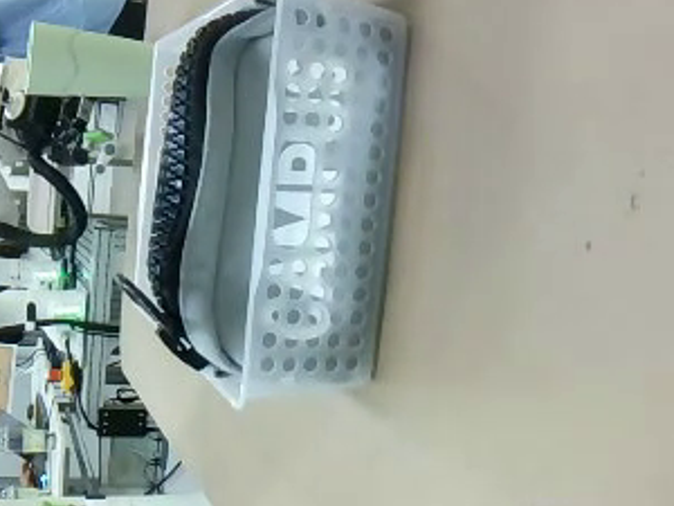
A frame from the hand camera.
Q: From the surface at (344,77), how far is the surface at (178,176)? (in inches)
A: 3.8 inches
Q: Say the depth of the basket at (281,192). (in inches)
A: 15.1 inches
